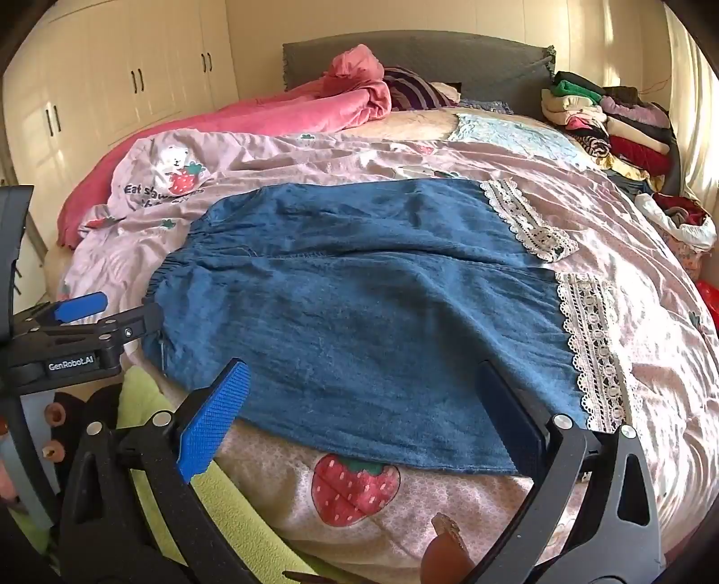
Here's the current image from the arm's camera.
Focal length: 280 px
So which is further, point x=158, y=210 or point x=491, y=488? Return JSON. Answer: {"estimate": "point x=158, y=210"}
How far does the camera sit from point x=228, y=300 in millimetres? Return JSON. Answer: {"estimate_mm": 240}
Which is further off, point x=210, y=245 or point x=506, y=384? Return JSON. Answer: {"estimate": "point x=210, y=245"}
the depth at point x=403, y=460 in millimetres? Return JSON. Answer: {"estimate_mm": 145}
the depth at point x=424, y=386 in millimetres? Return JSON. Answer: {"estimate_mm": 176}
So how far is point x=158, y=210 from point x=424, y=386 in millimetres? Return JSON. Answer: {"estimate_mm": 572}
